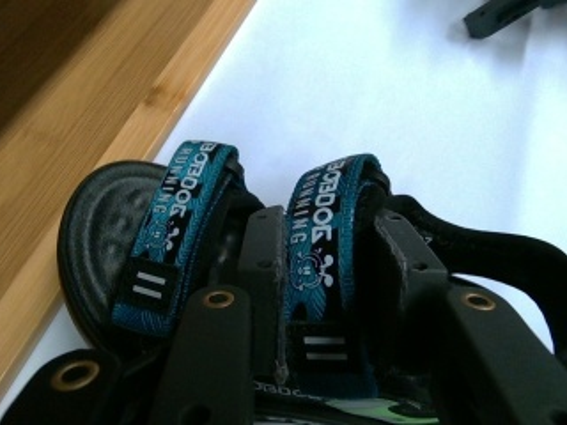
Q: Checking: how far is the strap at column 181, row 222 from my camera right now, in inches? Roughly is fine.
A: I'd estimate 4 in.
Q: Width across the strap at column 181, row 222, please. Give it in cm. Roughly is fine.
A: About 2 cm.
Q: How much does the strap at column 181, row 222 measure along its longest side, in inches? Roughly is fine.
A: Somewhere around 2 in.
